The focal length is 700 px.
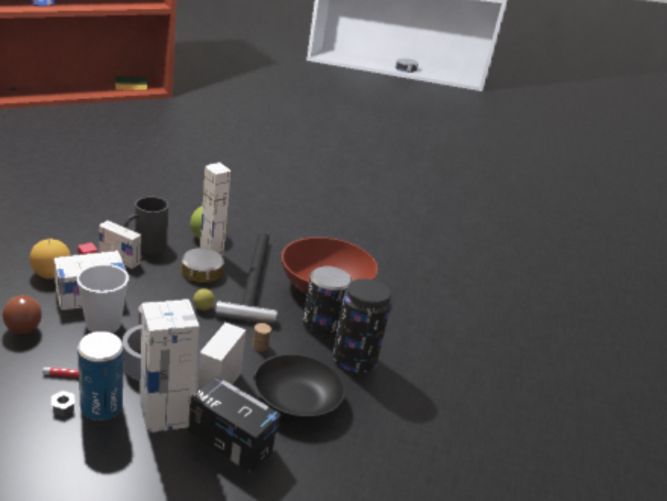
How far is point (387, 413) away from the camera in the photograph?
1139 millimetres

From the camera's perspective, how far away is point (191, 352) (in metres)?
0.959

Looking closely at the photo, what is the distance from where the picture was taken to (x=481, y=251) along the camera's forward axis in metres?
1.658

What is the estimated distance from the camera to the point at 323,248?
58.27 inches

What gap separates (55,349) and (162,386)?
274mm

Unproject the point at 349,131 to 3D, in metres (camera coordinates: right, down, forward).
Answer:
(0.045, -0.368, 2.217)

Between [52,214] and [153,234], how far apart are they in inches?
11.25

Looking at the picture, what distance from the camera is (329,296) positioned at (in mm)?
1233

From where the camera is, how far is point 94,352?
3.129 feet

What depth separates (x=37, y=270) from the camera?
1261 mm

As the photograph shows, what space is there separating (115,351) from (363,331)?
0.406 m

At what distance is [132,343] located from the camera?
1136 millimetres

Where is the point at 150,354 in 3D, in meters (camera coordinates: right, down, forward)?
(-0.248, 0.144, 0.932)

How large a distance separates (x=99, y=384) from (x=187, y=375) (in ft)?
0.426

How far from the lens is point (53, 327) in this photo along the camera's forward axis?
1.172 m

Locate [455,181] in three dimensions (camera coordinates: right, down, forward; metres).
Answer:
(0.320, -0.185, 1.984)

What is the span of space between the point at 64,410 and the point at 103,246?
0.466 meters

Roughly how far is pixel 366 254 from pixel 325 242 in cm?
9.0
